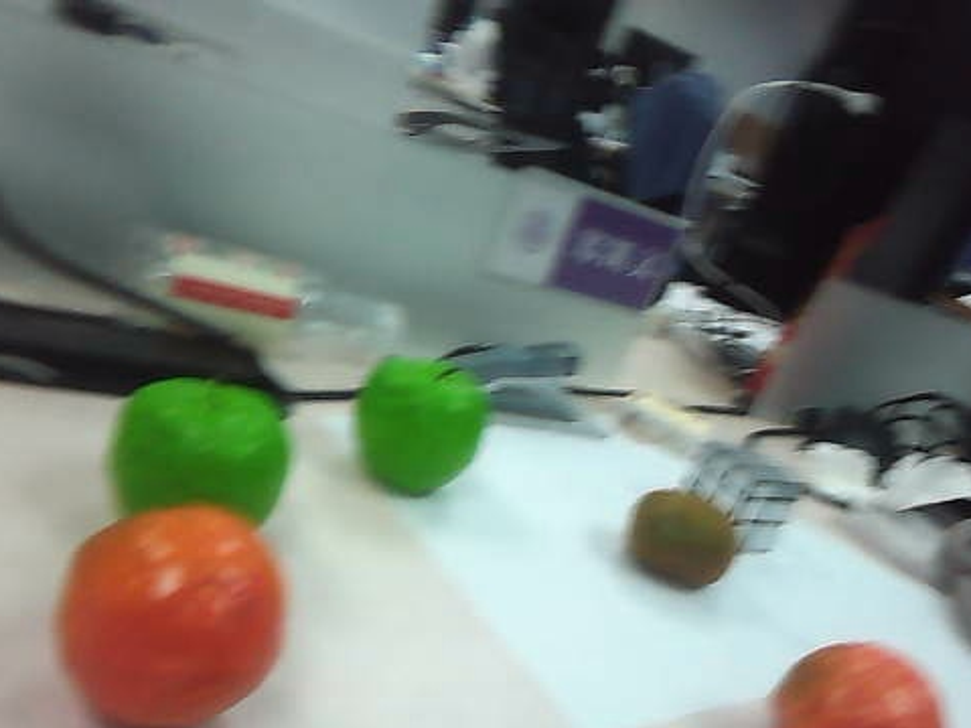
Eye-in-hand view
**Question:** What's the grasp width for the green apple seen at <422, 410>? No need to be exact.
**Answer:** The green apple seen at <422, 410>: about 3 in.

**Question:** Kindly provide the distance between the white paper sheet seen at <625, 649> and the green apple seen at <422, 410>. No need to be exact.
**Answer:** It comes to 7 in.

